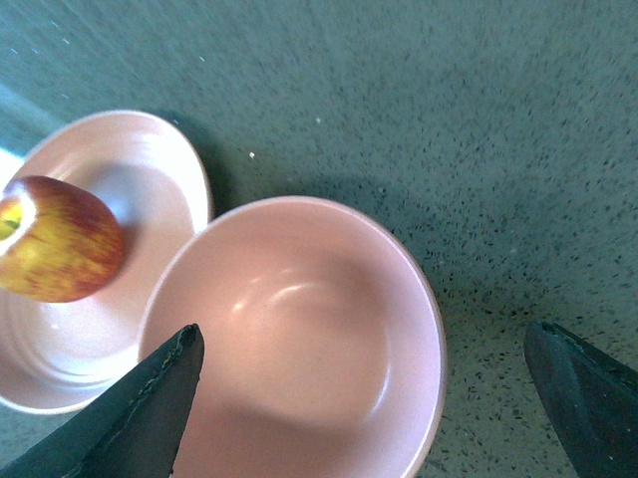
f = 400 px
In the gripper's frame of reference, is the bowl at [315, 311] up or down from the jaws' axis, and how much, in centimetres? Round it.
Down by 7 centimetres
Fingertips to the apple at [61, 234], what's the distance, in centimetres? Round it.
Approximately 19 centimetres
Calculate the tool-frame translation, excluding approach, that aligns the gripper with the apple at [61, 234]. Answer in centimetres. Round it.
Left by 15 centimetres, then down by 3 centimetres
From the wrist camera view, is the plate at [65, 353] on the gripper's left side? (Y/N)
Y
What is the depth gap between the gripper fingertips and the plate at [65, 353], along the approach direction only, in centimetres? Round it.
Approximately 11 centimetres
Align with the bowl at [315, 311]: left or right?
Left
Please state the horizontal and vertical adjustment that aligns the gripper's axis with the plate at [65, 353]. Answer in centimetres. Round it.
Left by 17 centimetres, then down by 12 centimetres
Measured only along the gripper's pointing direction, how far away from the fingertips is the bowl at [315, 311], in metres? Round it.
Approximately 0.09 metres
